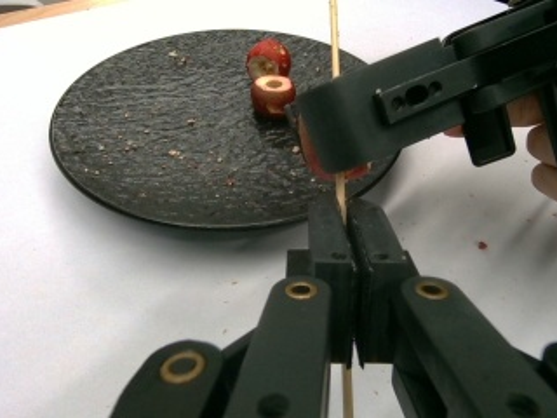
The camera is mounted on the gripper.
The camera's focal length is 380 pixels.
How far away does the round black textured plate at (150,131) sit from the point where this was shot? Measure in cm. Format: JSON Answer: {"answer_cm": 23.0}
Find the depth of the surface at (394,194). Measure in cm. Format: JSON Answer: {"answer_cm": 21.5}
How distant is the round black textured plate at (150,131) from the surface at (157,18)? Measure in cm. Format: JSON Answer: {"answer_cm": 20.5}
Looking at this photo, what's the depth of the surface at (260,199)? Measure in cm. Format: JSON Answer: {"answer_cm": 19.1}
Estimate depth: the surface at (148,105). Measure in cm. Format: JSON Answer: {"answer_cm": 24.7}
The surface at (434,117) and the surface at (157,18): which one is nearer to the camera? Format: JSON Answer: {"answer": "surface at (434,117)"}
Could you check if the surface at (51,330) is closer to the camera than 10 cm? Format: JSON Answer: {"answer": false}
